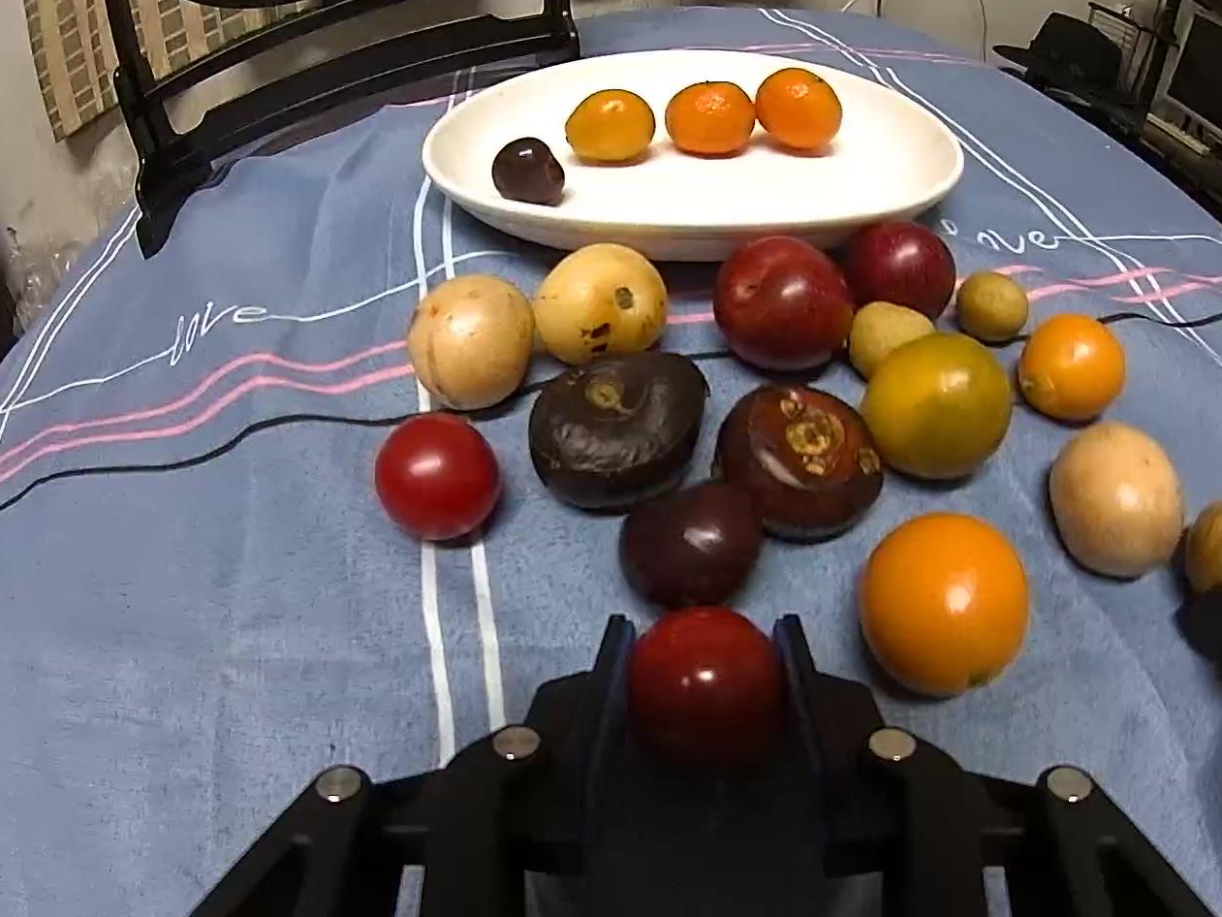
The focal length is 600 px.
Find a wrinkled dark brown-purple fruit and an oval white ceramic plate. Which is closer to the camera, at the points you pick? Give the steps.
Wrinkled dark brown-purple fruit: at (692, 544), depth ~ 12.2 cm
Oval white ceramic plate: at (892, 159), depth ~ 26.1 cm
Depths: 12.2 < 26.1
Closer to the camera: wrinkled dark brown-purple fruit
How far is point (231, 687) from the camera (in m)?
0.111
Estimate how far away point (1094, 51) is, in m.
0.745
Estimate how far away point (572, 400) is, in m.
0.146
